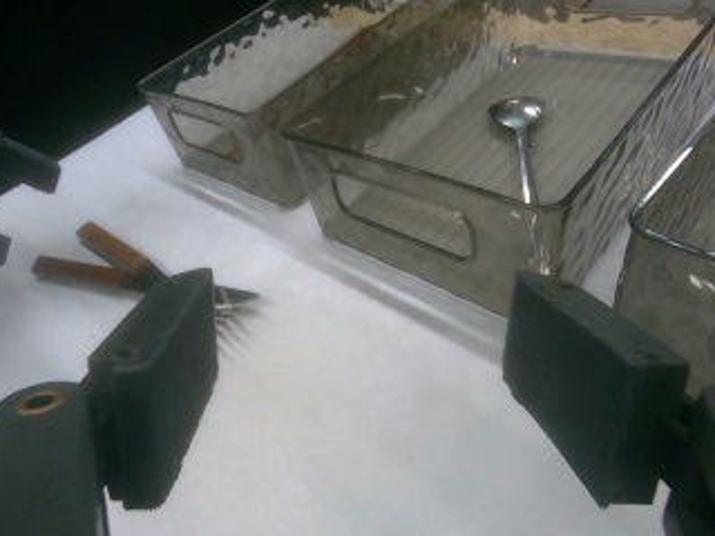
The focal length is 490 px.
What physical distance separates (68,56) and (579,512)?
3.476 ft

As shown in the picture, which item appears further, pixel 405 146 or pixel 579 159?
pixel 405 146

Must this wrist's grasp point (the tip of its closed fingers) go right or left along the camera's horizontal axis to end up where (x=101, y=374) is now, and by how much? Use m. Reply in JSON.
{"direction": "left", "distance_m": 0.034}

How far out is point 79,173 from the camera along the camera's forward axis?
454 mm

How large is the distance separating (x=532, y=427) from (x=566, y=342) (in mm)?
137

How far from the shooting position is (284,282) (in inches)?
11.48

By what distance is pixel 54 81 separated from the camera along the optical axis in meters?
0.892

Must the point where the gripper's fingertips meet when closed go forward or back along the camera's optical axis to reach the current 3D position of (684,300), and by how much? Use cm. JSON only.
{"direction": "forward", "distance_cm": 5.1}

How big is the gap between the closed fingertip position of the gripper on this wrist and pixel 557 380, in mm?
45

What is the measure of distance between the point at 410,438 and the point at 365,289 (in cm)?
9.1

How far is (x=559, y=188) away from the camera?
294 millimetres

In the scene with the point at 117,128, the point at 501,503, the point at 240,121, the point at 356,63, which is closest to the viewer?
the point at 501,503

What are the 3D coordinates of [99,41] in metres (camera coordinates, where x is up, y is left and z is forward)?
(0.429, 0.488, 0.873)

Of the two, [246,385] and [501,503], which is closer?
[501,503]

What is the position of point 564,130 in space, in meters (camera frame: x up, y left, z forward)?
(0.091, -0.136, 0.332)

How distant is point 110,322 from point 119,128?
11.80 inches

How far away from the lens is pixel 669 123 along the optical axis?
0.253 meters

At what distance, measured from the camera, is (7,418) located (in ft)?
0.187

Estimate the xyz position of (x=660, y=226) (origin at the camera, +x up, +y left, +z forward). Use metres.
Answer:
(0.016, -0.113, 0.192)

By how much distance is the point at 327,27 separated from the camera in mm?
495

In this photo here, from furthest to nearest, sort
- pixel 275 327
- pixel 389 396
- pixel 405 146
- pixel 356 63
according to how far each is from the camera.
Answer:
pixel 405 146 > pixel 356 63 > pixel 275 327 > pixel 389 396

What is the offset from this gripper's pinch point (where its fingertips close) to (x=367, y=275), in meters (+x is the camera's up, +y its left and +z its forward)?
(0.004, -0.006, 0.169)

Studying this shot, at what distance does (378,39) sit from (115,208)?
0.251 meters

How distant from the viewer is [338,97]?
28.6cm

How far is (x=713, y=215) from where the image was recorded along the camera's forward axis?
0.844ft

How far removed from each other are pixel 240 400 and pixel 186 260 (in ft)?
0.416

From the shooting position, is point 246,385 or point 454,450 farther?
point 246,385
